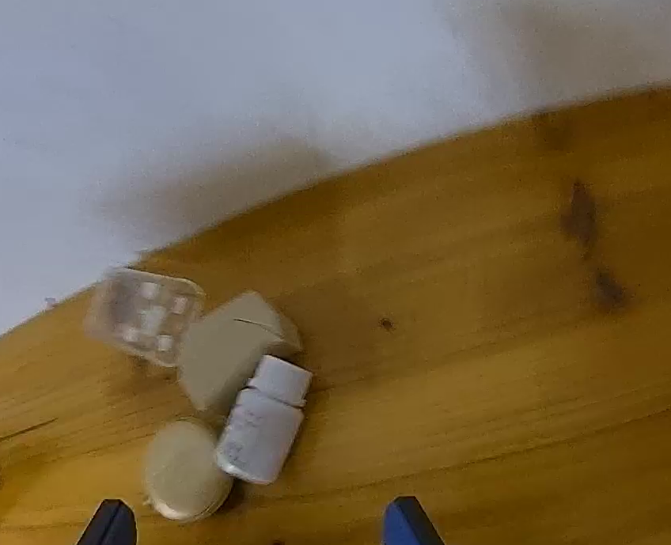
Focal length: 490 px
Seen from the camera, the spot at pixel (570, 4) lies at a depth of 7 in.
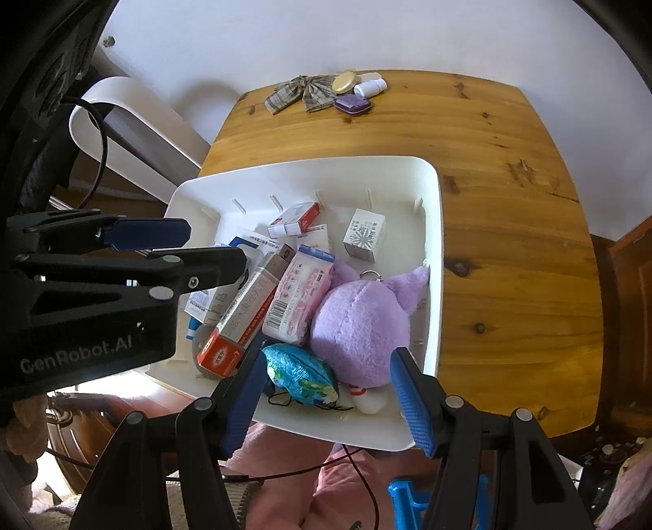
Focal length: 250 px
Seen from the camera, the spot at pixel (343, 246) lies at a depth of 11 in.
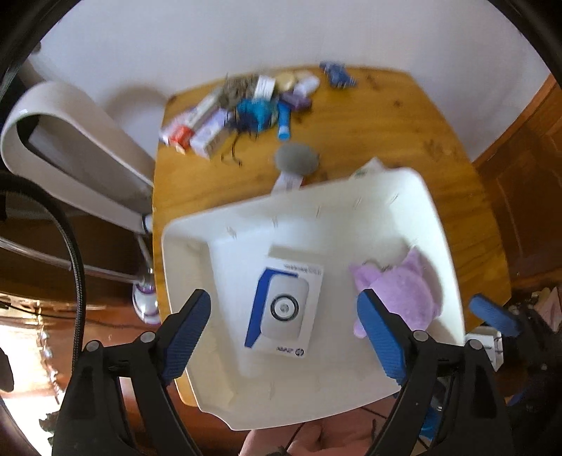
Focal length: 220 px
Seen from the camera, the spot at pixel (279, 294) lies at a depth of 11 in.
